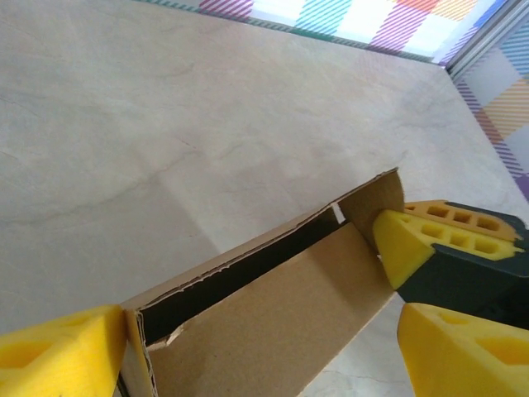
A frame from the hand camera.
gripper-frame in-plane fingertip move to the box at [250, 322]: 5 millimeters left, then 36 millimeters down
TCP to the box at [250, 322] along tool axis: 34 millimeters
